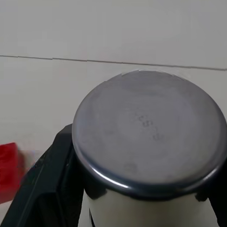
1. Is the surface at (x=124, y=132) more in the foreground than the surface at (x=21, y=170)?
Yep.
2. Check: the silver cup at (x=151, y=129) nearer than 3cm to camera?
Nope.
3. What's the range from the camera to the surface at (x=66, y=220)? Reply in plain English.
The camera depth at the surface at (x=66, y=220) is 6cm.
